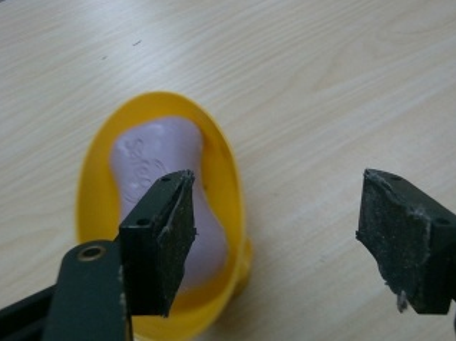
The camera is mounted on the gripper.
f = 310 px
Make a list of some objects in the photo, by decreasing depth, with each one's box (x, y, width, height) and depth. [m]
purple soap bar: [110, 117, 118, 174], 0.151 m
yellow soap dish: [76, 92, 176, 248], 0.148 m

